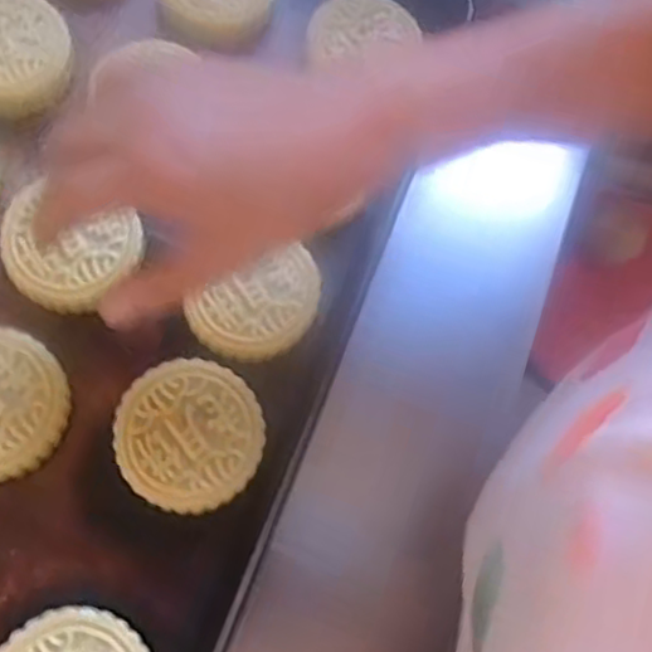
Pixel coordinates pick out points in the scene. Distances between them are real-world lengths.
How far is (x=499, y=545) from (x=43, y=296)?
0.253 meters

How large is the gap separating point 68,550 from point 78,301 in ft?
0.395

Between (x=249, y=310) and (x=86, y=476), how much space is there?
0.114 m

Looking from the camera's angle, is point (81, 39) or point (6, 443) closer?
point (6, 443)

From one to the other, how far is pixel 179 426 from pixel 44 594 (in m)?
0.098

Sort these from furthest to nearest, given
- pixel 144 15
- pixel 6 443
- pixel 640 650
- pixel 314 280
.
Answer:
1. pixel 144 15
2. pixel 314 280
3. pixel 6 443
4. pixel 640 650

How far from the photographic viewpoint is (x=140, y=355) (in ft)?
1.421

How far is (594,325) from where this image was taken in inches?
36.97

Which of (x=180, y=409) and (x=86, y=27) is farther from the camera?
(x=86, y=27)

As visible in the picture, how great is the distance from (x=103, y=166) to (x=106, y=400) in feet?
0.499

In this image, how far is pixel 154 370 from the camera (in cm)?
41.6

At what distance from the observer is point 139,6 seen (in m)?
0.488

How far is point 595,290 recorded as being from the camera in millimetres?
941

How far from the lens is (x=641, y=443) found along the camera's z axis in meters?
0.262

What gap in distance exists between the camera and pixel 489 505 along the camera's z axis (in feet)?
1.235

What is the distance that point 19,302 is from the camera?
0.440m

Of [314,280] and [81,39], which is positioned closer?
[314,280]

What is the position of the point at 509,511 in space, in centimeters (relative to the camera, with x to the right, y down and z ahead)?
(7.2, 7.3, 33.8)

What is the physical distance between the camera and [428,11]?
1.689ft

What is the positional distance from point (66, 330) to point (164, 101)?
0.167 metres

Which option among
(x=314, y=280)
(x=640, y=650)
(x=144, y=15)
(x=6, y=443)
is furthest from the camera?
(x=144, y=15)

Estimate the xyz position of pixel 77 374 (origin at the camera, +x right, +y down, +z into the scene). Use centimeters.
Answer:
(-12.8, 2.4, 43.4)

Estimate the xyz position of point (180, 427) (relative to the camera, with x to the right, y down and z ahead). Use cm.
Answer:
(-7.0, 4.8, 40.9)
